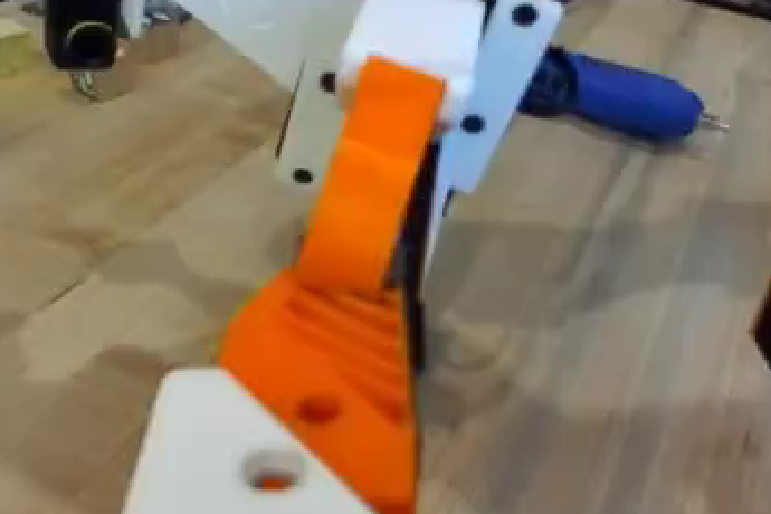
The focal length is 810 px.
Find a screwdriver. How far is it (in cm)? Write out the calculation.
Location: (615, 94)
Edges: (620, 132), (634, 69)
Size in the image = √((634 − 620)² + (132 − 69)²) = 65 px
Real size ≈ 4.7 cm
Depth = focal length × real size / size in the image = 810 × 4.7 / 65 = 58.6 cm
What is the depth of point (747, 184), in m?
0.58
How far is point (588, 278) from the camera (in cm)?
47.3
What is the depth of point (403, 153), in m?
0.15
